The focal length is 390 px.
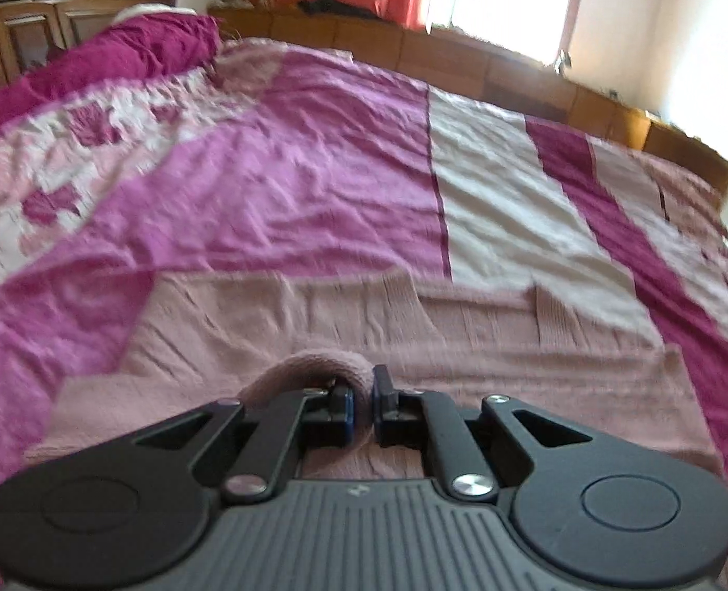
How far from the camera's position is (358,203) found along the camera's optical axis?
1.626 feet

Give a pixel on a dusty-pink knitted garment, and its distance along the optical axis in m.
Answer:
[407, 334], 0.321 m

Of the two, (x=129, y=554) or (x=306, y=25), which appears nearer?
(x=129, y=554)

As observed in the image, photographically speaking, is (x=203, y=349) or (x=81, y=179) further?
(x=81, y=179)

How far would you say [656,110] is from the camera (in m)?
2.11

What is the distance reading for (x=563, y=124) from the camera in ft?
6.78

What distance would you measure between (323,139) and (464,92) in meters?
1.75

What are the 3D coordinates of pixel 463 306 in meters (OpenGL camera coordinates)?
(0.095, -0.010, -0.363)

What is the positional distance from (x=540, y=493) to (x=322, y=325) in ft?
0.86

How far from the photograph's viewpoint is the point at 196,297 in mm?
284

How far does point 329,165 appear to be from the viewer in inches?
22.93

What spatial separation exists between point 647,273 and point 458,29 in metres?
2.49

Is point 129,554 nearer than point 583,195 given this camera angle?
Yes

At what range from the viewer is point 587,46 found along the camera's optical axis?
2.07 metres

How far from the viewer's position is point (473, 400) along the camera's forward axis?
26.9 cm

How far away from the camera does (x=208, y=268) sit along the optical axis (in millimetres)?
313

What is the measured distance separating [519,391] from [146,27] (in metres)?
1.14

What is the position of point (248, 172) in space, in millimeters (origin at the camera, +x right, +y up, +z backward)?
(-159, 168, -498)
